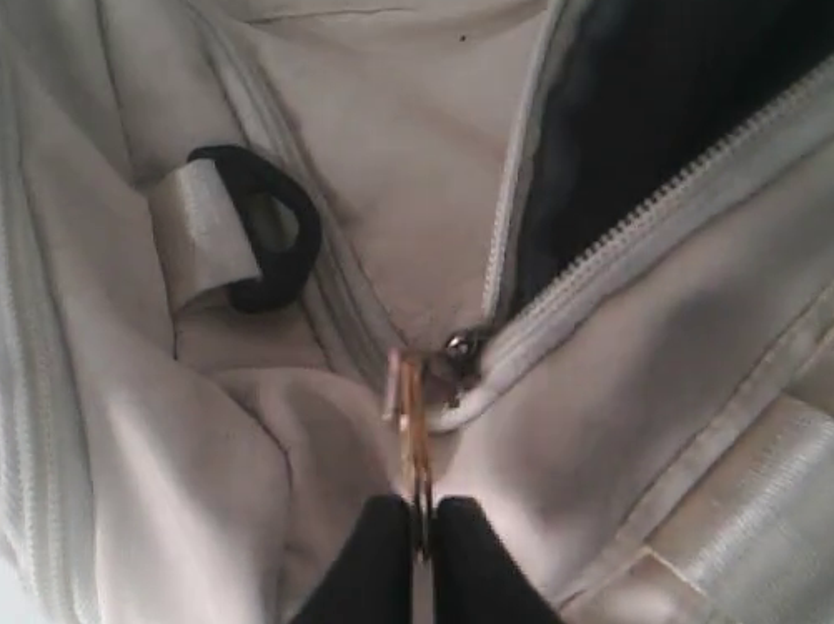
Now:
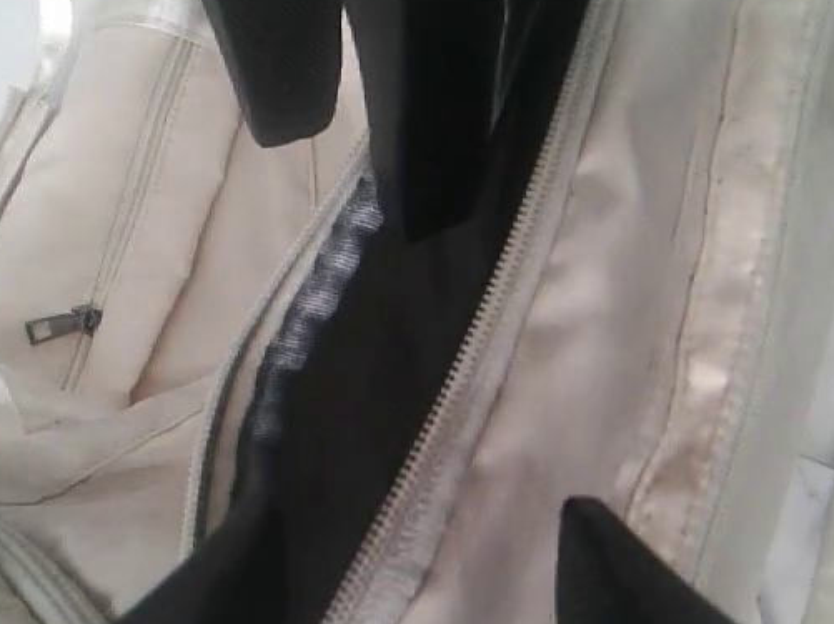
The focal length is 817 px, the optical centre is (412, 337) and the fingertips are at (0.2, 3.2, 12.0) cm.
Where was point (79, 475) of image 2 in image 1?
[268, 14]
